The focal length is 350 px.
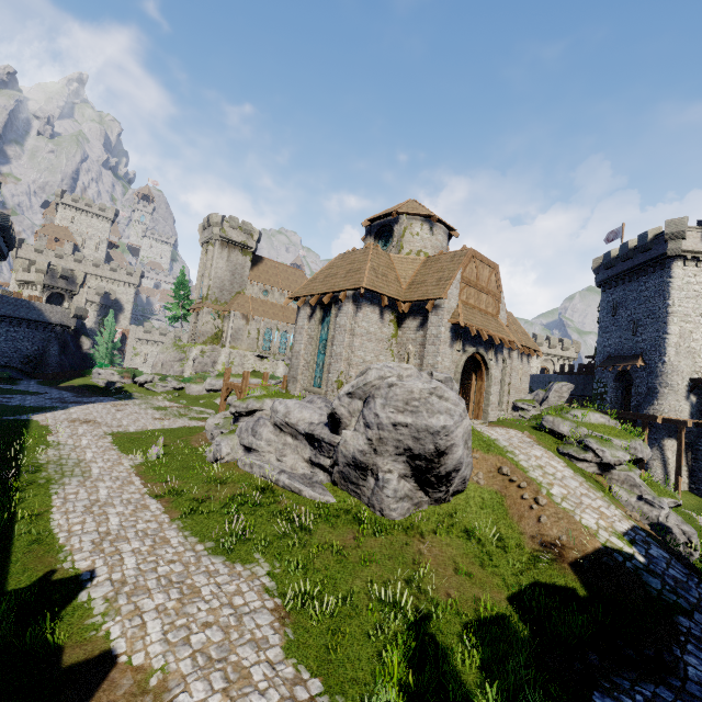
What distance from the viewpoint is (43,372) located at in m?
50.1

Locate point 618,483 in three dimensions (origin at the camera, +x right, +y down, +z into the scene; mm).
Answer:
(11491, 5687, 15102)

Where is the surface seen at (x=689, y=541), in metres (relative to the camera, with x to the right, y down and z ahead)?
(12.80, 7.20, 13.27)

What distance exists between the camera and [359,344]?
17.6m

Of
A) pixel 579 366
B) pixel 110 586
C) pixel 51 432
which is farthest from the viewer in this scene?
pixel 579 366

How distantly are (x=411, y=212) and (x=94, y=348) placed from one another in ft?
192

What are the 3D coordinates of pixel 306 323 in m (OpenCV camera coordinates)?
(-2.62, -1.65, 20.72)

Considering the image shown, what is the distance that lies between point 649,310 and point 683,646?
3347 centimetres

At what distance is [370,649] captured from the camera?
24.9 feet

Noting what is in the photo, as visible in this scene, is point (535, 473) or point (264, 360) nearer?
point (535, 473)

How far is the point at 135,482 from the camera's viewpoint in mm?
14906

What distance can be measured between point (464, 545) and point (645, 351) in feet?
105

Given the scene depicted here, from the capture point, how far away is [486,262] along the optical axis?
768 inches

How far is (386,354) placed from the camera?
62.0 ft

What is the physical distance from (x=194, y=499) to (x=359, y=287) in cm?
1149

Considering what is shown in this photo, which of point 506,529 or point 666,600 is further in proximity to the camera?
point 506,529

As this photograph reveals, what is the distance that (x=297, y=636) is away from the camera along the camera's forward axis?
7676 millimetres

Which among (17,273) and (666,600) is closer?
(666,600)

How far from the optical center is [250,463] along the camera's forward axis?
15.9 metres

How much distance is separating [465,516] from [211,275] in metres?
51.7

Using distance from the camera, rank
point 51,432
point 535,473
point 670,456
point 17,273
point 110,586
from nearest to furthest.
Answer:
point 110,586, point 535,473, point 51,432, point 670,456, point 17,273

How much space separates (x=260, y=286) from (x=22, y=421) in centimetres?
3987

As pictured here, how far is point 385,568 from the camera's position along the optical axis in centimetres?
1029
